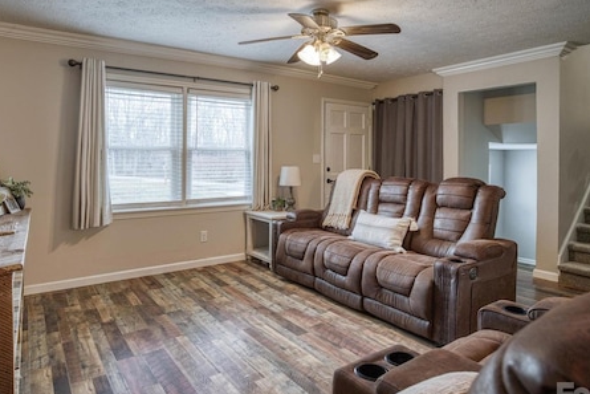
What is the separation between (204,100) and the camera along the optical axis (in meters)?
4.34

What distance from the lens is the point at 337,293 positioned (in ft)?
11.2

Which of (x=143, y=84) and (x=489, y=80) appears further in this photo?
(x=489, y=80)

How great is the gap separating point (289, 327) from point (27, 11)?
3.24 meters

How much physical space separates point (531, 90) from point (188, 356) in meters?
4.78

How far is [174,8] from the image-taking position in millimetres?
2899

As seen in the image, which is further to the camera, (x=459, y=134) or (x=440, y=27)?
(x=459, y=134)

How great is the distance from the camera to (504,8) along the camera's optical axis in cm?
304

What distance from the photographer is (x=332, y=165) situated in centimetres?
552

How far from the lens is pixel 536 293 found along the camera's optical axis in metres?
3.91

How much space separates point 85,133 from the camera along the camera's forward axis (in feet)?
11.4

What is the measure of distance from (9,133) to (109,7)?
1.48m

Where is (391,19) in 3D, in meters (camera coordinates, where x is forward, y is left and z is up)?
(3.22, -0.81, 1.51)

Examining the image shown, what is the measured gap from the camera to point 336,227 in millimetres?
4133

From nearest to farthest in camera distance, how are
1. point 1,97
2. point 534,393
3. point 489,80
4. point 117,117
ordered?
point 534,393 < point 1,97 < point 117,117 < point 489,80

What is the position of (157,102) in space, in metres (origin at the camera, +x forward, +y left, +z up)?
(4.02, 1.51, 1.03)

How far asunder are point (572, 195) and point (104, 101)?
509 cm

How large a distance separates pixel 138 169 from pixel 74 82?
1031 mm

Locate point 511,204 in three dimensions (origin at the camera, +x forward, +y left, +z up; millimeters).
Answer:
(6266, -3359, -106)

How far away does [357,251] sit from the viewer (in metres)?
3.33

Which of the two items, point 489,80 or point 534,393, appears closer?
point 534,393

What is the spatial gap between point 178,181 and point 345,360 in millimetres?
2670

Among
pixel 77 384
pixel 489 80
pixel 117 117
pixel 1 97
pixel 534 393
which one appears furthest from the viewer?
pixel 489 80
